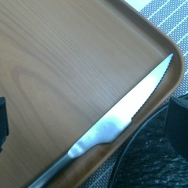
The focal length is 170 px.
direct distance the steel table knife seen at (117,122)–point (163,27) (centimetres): 10.8
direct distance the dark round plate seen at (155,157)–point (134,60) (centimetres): 8.6
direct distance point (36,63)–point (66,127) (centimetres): 6.9
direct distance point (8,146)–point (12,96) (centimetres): 4.5
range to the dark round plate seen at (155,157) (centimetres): 13.9
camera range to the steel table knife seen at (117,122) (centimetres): 15.1
